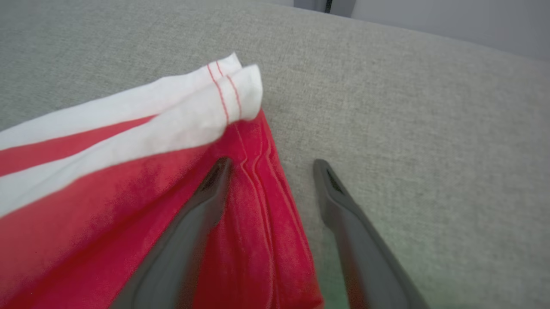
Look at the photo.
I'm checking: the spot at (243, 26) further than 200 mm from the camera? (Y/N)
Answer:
N
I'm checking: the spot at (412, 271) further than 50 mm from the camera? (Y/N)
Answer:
Y
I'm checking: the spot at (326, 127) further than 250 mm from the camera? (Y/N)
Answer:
N
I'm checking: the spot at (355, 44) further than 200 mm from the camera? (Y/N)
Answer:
N
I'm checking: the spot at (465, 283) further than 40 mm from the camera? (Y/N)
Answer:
Y
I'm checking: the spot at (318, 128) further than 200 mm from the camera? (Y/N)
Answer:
N
